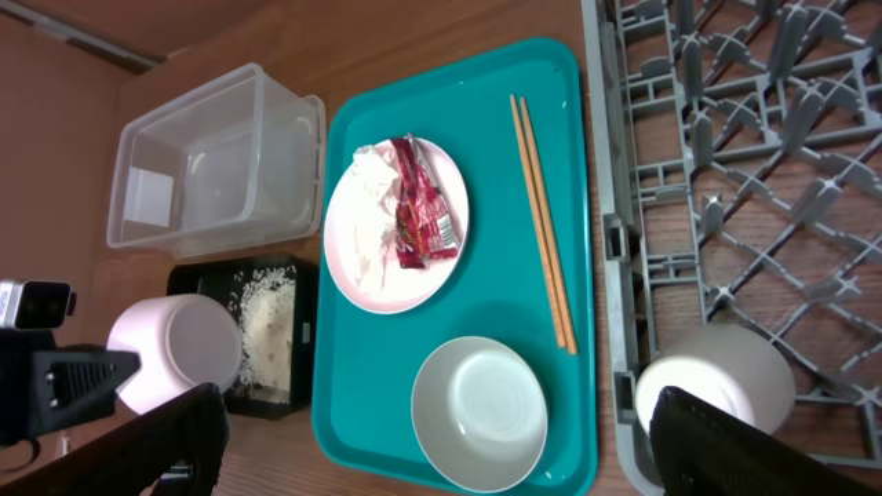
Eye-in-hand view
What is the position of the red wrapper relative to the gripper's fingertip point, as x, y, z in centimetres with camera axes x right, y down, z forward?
(-0.9, -3.8, 34.6)

